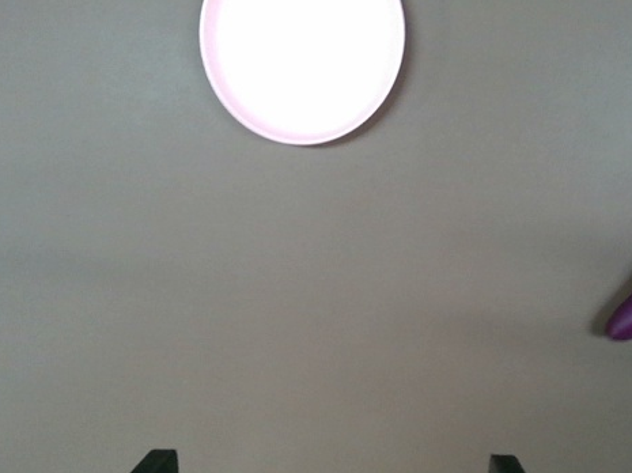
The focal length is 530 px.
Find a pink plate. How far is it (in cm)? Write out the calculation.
Pixel: (301, 29)
Endpoints: (201, 49), (402, 49)
Apparent size = 402 - 201 = 201 px
Actual size ≈ 19.7 cm
Distance = focal length × actual size / apparent size = 530 × 19.7 / 201 = 51.9 cm
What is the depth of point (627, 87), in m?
0.511
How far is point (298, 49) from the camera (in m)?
0.522
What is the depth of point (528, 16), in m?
0.502
